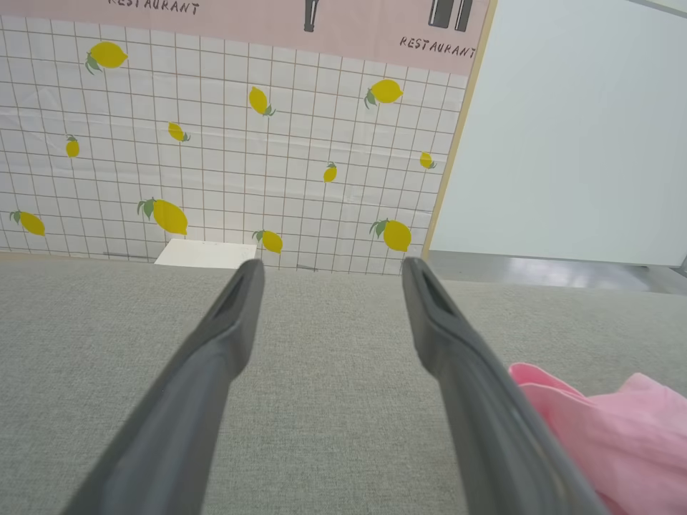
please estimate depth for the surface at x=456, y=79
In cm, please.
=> 77.7 centimeters
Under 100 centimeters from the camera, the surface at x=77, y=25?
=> Yes
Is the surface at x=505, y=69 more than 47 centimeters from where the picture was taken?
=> Yes
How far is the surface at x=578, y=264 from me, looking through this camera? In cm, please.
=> 130.9 centimeters
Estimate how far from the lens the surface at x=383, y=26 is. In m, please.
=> 0.705 meters
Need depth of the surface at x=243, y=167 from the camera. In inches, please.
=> 31.4 inches
